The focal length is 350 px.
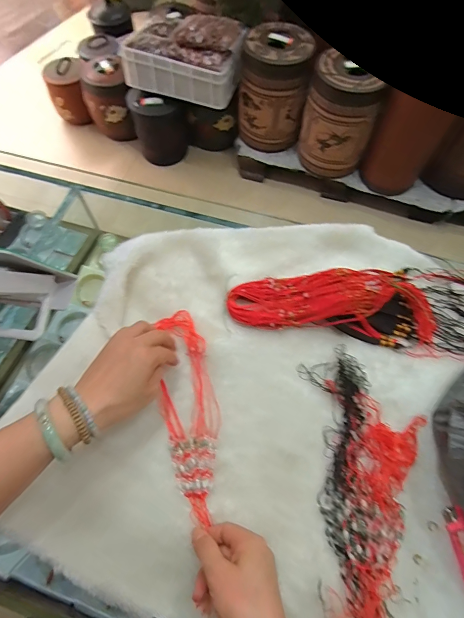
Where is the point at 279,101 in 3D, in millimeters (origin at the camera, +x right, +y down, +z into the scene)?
(197, -862, 1488)

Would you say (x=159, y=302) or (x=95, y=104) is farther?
(x=95, y=104)

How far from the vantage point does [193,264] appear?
52.7cm

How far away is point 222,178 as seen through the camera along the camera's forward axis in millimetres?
1814

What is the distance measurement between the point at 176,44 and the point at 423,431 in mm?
1629

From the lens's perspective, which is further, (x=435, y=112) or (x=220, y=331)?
(x=435, y=112)

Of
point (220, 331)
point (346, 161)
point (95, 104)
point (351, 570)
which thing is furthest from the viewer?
point (95, 104)

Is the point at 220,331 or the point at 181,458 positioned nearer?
the point at 181,458

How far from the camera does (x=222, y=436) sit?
432 mm

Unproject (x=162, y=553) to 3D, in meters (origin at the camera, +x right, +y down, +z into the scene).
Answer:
(-0.076, 0.268, 0.384)

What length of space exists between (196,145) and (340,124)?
757mm

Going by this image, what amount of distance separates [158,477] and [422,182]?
5.503ft

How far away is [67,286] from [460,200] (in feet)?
5.47

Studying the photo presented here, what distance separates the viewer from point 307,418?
0.44 m

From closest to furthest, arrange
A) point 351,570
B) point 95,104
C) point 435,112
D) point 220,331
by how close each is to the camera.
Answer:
point 351,570 → point 220,331 → point 435,112 → point 95,104

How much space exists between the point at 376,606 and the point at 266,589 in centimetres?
14.0

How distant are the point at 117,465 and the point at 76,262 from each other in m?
0.42

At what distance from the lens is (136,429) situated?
43.8 cm

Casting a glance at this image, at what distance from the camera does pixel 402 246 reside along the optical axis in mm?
546

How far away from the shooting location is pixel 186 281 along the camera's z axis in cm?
52.2

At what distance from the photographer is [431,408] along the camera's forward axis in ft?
1.45

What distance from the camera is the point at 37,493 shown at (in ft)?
1.31

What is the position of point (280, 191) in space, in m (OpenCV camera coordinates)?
(0.242, -0.583, 1.766)
